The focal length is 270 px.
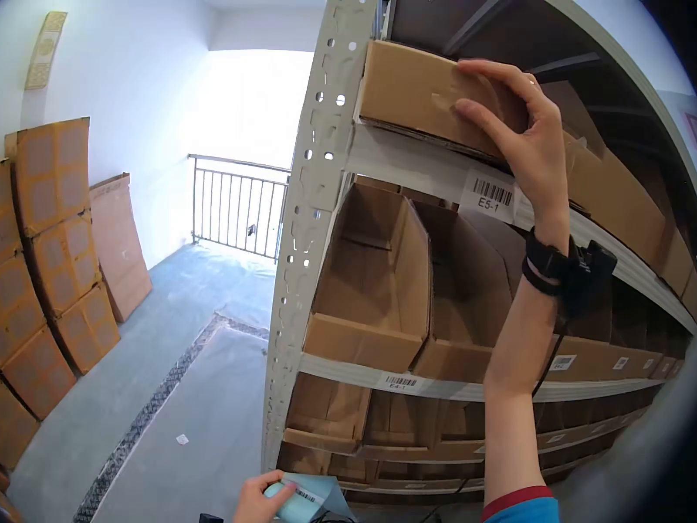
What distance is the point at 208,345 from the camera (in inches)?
72.92

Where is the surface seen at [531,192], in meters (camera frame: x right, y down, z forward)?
(0.151, -0.054, 0.176)

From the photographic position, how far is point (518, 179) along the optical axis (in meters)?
0.179

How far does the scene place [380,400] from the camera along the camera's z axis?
0.636 metres

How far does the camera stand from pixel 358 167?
0.249 meters

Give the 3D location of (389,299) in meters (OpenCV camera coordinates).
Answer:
(0.082, 0.076, 0.533)

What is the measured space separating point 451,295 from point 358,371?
14.54 inches

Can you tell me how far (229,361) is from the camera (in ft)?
5.594

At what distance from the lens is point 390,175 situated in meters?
0.251

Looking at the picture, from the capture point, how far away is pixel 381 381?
0.381 m

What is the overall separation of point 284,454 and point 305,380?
1.231 feet

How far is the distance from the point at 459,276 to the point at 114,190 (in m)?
2.343

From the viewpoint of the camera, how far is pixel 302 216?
27.8 cm

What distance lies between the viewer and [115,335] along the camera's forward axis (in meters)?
1.431

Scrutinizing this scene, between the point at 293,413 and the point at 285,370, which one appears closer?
the point at 285,370

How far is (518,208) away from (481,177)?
2.28 inches

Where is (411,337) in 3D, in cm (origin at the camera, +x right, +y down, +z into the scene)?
(8.2, 9.7, 33.0)

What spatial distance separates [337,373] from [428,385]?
5.77 inches

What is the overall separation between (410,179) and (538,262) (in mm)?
147
